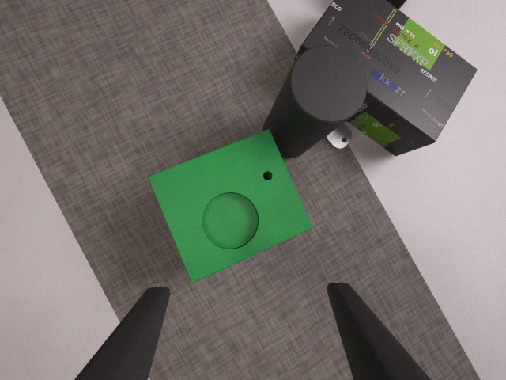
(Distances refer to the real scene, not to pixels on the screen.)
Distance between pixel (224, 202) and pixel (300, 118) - 6.2 cm
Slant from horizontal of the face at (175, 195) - 0 deg
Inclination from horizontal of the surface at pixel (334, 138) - 0 deg
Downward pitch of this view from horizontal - 81 deg
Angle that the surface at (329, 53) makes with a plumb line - 90 deg
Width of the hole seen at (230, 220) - 3.1 cm
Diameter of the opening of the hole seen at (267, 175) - 0.5 cm
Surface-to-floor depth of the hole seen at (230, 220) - 0.5 cm
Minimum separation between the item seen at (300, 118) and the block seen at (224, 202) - 0.8 cm
